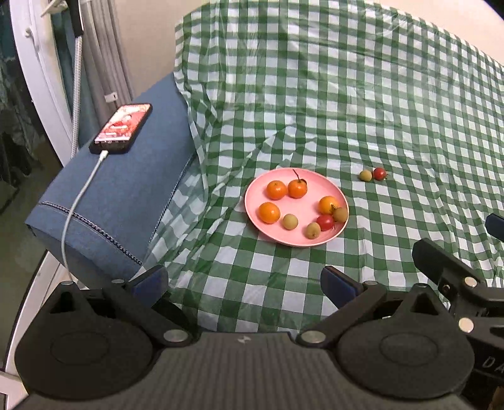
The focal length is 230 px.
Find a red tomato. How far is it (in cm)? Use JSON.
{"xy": [326, 221], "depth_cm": 39.5}
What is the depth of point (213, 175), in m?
0.499
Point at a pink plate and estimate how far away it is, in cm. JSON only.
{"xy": [305, 208], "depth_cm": 44.2}
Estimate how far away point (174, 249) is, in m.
0.359
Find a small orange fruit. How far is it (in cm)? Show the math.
Pixel: (268, 212)
Edge pixels: (260, 204), (277, 220)
Size in the image = √((277 - 260)² + (220 - 204)²) = 23 px
Actual size ≈ 4.0 cm
Depth = focal length × actual size / size in the image = 230 × 4.0 / 23 = 40.0 cm
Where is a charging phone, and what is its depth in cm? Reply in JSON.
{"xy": [118, 134], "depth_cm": 33.8}
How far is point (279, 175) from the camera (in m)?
0.487
